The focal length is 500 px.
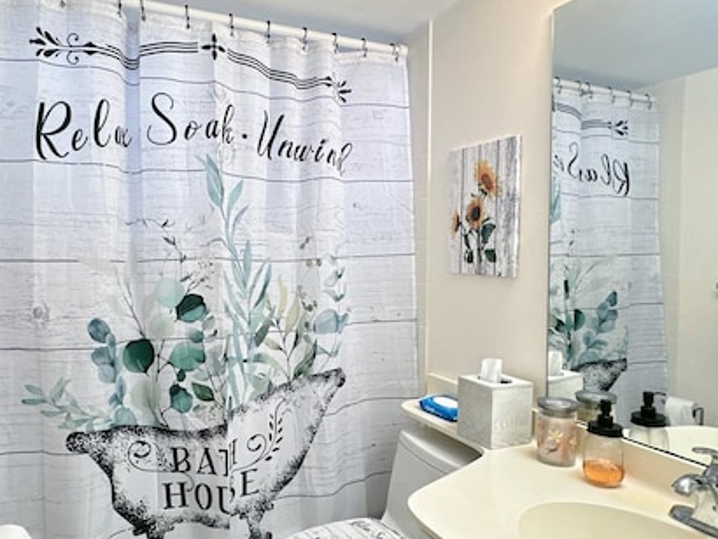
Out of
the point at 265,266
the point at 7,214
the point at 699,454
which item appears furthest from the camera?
the point at 265,266

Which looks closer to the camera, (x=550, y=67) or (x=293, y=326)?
(x=550, y=67)

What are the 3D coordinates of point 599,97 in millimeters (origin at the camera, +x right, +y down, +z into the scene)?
(601, -433, 1302)

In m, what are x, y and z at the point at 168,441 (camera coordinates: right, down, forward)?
(-0.61, 0.55, 1.55)

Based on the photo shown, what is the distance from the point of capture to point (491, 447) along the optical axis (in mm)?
1306

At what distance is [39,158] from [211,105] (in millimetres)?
524

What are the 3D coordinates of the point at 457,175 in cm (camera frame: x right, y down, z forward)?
(32, -31, 169)

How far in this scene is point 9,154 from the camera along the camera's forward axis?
4.42ft

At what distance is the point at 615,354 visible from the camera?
4.17ft

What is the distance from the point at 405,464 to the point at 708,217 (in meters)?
1.06

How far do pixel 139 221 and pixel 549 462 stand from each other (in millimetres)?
1329

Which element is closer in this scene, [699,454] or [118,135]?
[699,454]

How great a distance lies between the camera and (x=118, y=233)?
1.47 m

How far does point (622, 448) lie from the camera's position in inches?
45.6

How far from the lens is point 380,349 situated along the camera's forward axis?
1889 mm

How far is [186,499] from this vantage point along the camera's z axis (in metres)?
1.58

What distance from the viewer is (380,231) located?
1.88 metres

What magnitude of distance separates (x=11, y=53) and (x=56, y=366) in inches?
35.4

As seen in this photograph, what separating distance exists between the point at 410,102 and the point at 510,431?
1232 mm

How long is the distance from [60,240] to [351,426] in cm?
116

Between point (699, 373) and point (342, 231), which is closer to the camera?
point (699, 373)

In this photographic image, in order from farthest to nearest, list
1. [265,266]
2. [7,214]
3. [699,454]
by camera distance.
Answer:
[265,266], [7,214], [699,454]

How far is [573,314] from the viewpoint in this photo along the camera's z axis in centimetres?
135
